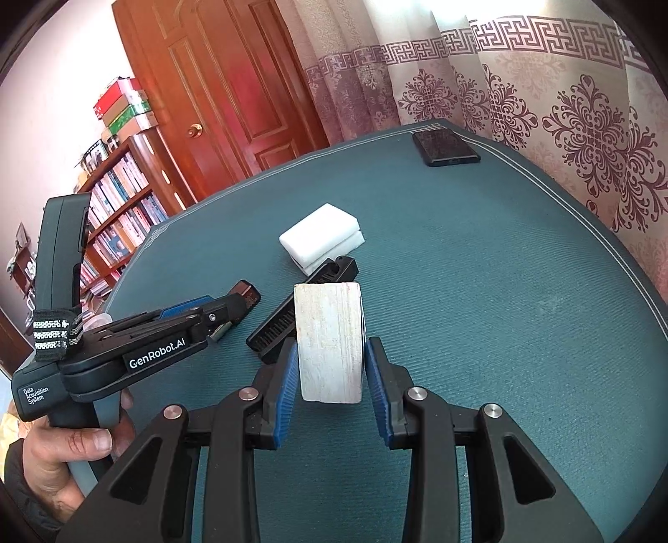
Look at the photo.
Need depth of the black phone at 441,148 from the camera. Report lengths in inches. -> 12.4 inches
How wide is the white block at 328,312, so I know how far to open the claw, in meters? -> 0.030 meters
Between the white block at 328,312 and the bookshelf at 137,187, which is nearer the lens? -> The white block
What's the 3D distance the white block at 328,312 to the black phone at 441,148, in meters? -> 0.334 meters
